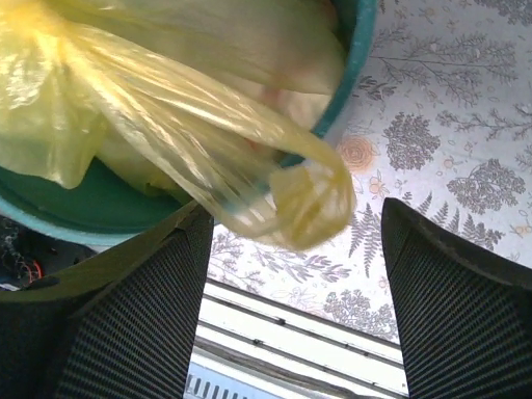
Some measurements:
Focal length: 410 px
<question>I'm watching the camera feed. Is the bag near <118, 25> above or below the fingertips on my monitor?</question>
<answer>Above.</answer>
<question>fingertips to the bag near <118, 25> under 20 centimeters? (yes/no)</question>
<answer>Yes.</answer>
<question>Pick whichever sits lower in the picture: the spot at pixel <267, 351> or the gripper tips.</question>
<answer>The spot at pixel <267, 351>.</answer>
